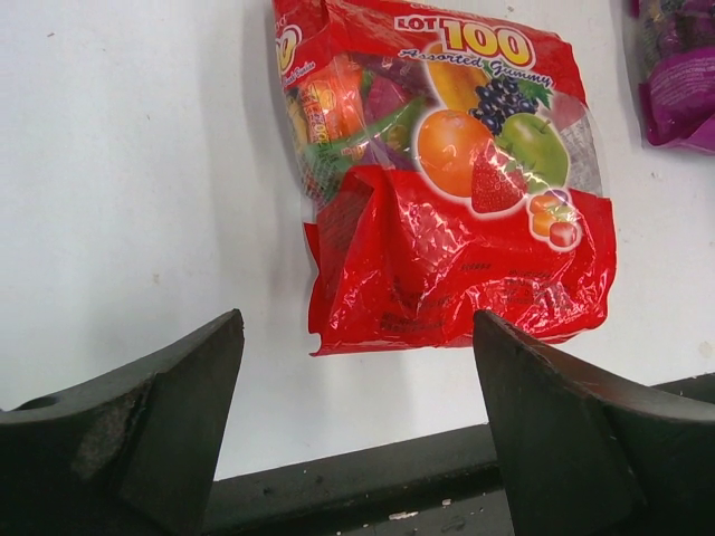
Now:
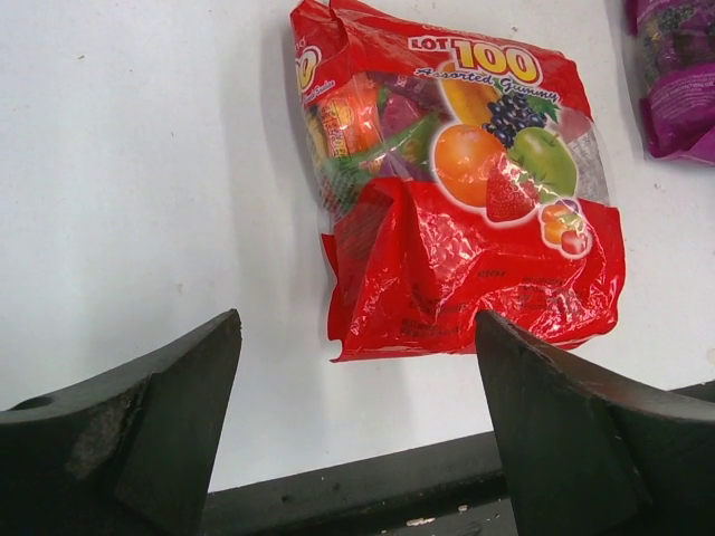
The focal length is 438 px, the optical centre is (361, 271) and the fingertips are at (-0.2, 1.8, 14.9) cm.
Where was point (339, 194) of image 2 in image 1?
[320, 182]
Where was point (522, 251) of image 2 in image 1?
[508, 244]
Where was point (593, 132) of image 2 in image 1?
[587, 118]
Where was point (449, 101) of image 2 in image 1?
[435, 84]
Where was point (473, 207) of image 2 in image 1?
[457, 197]
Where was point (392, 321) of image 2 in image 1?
[372, 315]
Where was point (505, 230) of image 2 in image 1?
[491, 221]
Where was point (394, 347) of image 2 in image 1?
[375, 342]
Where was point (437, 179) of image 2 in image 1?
[420, 167]
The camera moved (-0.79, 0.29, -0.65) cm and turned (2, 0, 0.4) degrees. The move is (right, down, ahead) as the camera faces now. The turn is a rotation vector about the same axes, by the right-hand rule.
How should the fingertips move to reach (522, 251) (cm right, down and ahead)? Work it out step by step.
Same point in image 1: (508, 244)
Lens distortion: small
Without the rotation = (508, 244) rotated by (-2, 0, -0.4) degrees = (508, 258)
Shift in x = 508 - 522 = -14 px
Pixels from centre = 508 - 361 = 147 px
Depth = (focal length * move right - pixels from centre * move ahead) / shift = (438 * (-0.79) - 147 * (-0.65)) / (-14) = (-346.02 - (-95.55)) / (-14) = -250.47 / (-14) = 17.9 cm
Right of the camera = (x - centre x) * depth / focal length = (522 - 361) * 17.9 / 438 = 6.6 cm
Down from the camera = (y - centre y) * depth / focal length = (251 - 271) * 17.9 / 438 = -0.8 cm
From the fingertips = (right, down, depth) - fingertips = (6.6, -0.8, 17.9) - (-0.2, 1.8, 14.9) = (6.8, -2.6, 3.0) cm
Between the fingers? no
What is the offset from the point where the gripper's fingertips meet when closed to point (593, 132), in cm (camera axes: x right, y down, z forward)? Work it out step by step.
Same point in image 1: (587, 118)
Lens distortion: small, but the point shifts too little to triangulate reliably
Depth: about 22.0 cm
Right of the camera: about 11.8 cm
Down from the camera: about -7.1 cm
From the fingertips = (right, down, depth) - fingertips = (11.8, -7.1, 22.0) - (-0.2, 1.8, 14.9) = (12.0, -8.9, 7.1) cm
Between the fingers? no
